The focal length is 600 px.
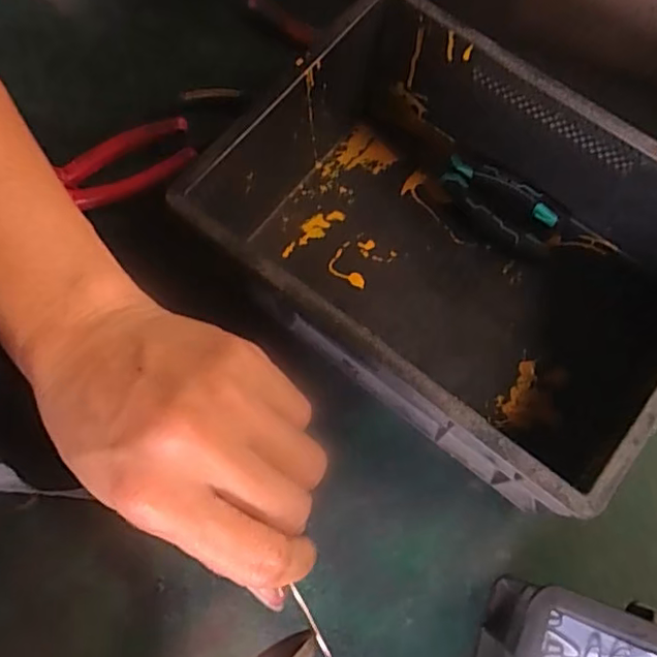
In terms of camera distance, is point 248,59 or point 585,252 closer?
point 585,252

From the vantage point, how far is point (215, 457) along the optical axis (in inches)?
7.12

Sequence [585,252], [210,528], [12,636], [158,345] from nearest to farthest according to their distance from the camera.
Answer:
1. [210,528]
2. [158,345]
3. [12,636]
4. [585,252]

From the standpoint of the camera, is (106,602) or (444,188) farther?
(444,188)

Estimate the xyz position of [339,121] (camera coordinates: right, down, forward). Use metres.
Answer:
(0.010, -0.178, 0.518)

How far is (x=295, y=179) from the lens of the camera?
512mm

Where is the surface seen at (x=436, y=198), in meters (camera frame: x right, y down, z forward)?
(0.096, -0.115, 0.530)

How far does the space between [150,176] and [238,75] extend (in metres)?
0.142

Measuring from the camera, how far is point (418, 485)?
465mm

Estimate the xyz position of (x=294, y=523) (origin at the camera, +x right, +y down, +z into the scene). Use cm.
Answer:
(-1.0, 6.2, 19.3)

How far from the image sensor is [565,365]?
1.565ft

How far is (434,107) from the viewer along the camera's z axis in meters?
0.534

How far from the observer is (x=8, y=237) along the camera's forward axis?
215 mm

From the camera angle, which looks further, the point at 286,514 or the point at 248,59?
the point at 248,59

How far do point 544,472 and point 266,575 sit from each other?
213mm

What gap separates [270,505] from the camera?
0.620 feet

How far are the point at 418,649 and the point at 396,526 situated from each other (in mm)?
86

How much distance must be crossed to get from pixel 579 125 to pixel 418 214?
151 millimetres

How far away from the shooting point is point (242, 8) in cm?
59.6

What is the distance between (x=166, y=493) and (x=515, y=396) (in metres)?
0.353

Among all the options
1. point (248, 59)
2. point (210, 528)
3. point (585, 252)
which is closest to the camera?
point (210, 528)

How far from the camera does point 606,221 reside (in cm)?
49.7

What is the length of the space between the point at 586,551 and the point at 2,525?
0.444 meters
